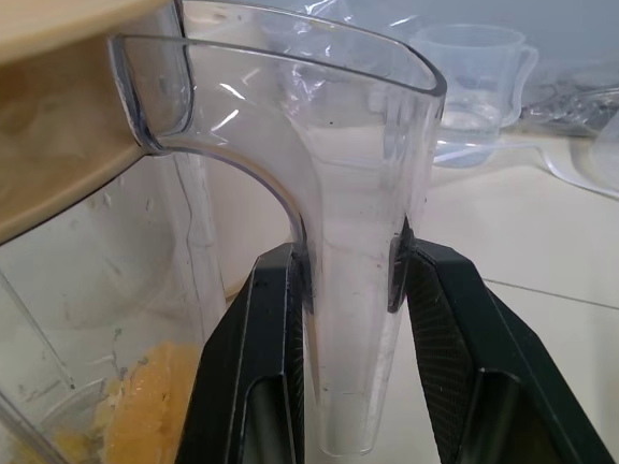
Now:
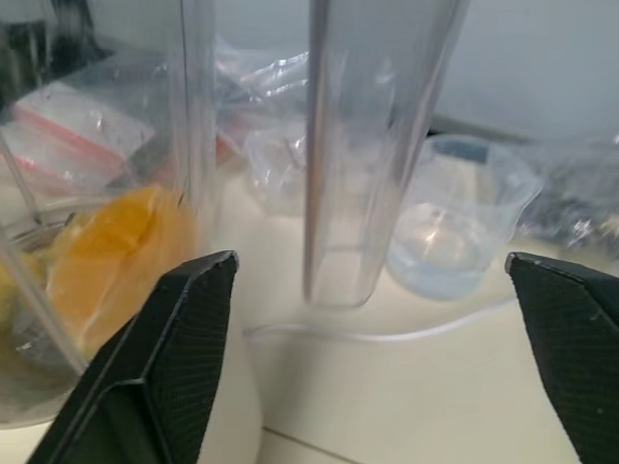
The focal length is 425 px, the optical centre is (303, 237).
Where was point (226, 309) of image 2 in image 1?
on the gripper
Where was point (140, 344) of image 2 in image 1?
on the gripper
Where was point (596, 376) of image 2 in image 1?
on the gripper
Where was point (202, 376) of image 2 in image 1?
on the gripper
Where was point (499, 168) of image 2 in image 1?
[494, 42]
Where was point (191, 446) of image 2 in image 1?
on the gripper
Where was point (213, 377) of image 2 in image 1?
on the gripper
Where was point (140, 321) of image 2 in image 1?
on the gripper
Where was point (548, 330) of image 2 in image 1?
on the gripper
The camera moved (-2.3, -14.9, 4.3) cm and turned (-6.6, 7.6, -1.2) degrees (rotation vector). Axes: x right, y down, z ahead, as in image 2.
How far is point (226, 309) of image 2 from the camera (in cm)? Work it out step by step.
Match in image 1: it moves with the camera, so can't triangulate
Depth by eye ≈ 9.4 cm
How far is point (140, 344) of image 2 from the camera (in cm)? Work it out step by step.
Match in image 1: it moves with the camera, so can't triangulate
Depth by eye ≈ 6.2 cm
